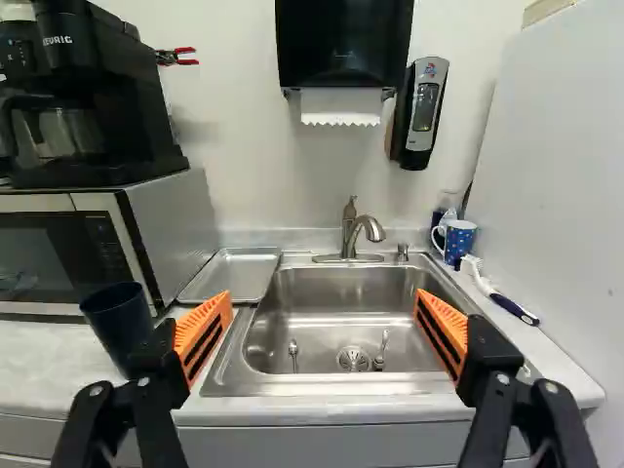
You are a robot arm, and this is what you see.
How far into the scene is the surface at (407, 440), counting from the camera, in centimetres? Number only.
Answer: 41.5
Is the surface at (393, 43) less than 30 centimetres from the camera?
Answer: nope
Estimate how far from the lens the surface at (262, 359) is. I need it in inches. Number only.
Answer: 23.1
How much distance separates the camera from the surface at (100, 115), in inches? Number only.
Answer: 20.3
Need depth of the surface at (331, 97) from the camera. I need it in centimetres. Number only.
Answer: 57.2
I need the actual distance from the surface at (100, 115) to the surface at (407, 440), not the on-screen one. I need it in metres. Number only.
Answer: 0.926
